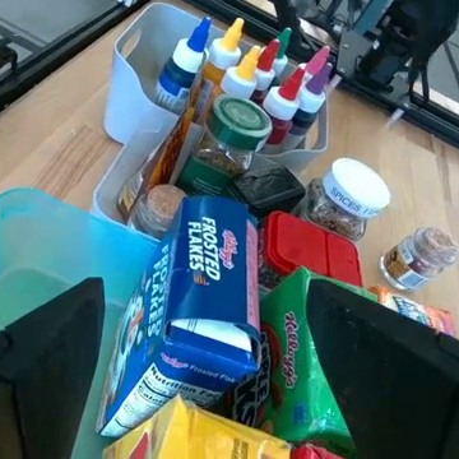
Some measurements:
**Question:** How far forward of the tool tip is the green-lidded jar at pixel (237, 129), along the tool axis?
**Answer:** 0.176 m

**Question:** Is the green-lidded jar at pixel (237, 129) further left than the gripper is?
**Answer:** No

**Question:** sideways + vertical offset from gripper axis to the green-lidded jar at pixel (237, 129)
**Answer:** Right: 0.031 m / up: 0.020 m

